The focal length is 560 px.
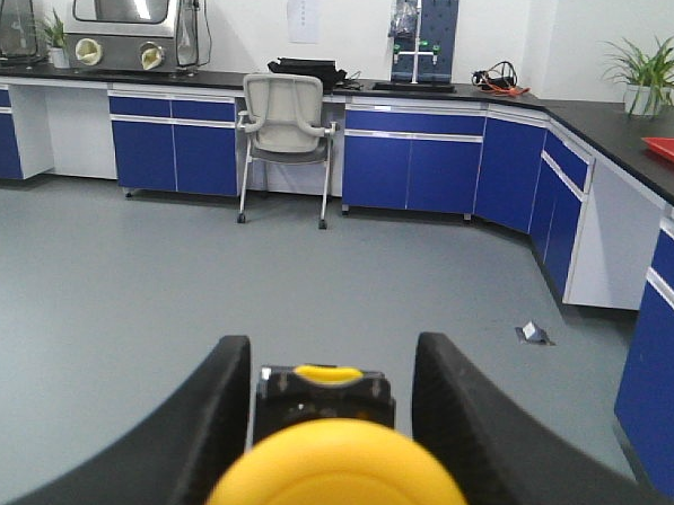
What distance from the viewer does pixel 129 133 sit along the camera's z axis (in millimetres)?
3459

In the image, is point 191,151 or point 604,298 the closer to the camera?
point 604,298

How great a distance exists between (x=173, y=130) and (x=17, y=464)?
233.0 centimetres

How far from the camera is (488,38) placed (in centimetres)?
365.7

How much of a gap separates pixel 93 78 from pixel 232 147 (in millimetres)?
936

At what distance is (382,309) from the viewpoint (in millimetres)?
2365

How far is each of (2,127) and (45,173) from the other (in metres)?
0.588

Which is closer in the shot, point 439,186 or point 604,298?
point 604,298

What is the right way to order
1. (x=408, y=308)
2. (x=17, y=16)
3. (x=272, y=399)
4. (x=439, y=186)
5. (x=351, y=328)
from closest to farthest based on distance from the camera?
(x=272, y=399), (x=351, y=328), (x=408, y=308), (x=439, y=186), (x=17, y=16)

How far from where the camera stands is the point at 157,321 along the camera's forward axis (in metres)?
2.200

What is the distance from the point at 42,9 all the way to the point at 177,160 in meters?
1.600

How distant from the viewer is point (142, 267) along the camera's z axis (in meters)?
2.657

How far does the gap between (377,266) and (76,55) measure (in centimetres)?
234.9

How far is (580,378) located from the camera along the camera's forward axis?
1.967 metres

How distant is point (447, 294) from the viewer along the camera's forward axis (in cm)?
251.0

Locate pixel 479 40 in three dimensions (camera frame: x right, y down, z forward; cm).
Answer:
(93.5, -140.3, 366.7)

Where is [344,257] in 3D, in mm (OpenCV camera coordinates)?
(40, 26, 2855)

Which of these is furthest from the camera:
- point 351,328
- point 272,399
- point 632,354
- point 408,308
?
point 408,308

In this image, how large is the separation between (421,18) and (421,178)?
3.683 feet

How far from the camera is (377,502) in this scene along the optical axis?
0.253ft

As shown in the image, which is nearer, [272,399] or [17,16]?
[272,399]

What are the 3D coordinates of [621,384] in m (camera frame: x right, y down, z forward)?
(0.810, 0.378, 1.624)

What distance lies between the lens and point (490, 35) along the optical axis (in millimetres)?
3649
